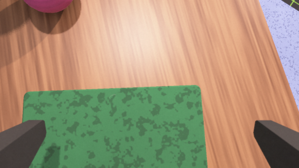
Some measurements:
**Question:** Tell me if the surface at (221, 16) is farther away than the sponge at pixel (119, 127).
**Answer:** Yes.

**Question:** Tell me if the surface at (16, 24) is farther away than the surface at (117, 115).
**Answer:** Yes.

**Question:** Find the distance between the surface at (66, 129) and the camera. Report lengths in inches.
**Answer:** Approximately 5.6 inches.

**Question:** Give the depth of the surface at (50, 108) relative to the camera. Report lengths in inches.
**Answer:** Approximately 5.7 inches.

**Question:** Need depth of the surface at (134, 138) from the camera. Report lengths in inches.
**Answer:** Approximately 5.6 inches.

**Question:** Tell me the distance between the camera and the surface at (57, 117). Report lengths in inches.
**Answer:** Approximately 5.6 inches.

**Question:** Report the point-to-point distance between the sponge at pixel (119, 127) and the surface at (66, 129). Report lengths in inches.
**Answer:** Approximately 1.2 inches.

